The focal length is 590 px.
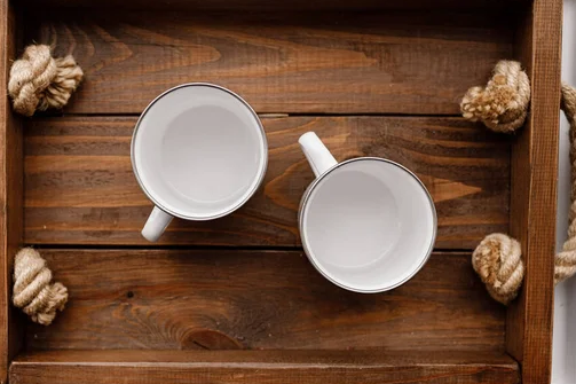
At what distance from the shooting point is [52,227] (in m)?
0.60

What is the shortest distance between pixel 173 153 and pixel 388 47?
247 millimetres

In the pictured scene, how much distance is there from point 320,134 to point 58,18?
0.30m

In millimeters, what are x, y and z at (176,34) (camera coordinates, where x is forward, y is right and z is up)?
(605, -115, 163)

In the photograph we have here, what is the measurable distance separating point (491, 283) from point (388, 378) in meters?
0.14

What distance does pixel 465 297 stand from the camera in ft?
2.03

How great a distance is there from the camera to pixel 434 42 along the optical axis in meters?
0.61

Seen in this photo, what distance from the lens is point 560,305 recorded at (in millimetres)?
669

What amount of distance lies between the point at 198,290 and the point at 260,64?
243 millimetres

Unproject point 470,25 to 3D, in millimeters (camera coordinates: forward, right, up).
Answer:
(615, 189, 172)

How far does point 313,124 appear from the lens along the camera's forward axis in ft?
1.99

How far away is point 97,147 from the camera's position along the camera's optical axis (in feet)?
1.97

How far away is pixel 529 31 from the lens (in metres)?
0.57

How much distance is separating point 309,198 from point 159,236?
6.1 inches

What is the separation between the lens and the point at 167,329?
0.61 metres

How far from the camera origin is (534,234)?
57cm

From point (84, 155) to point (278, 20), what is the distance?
0.24m

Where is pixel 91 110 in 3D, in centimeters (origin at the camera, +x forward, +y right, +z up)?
(60, -20, 8)
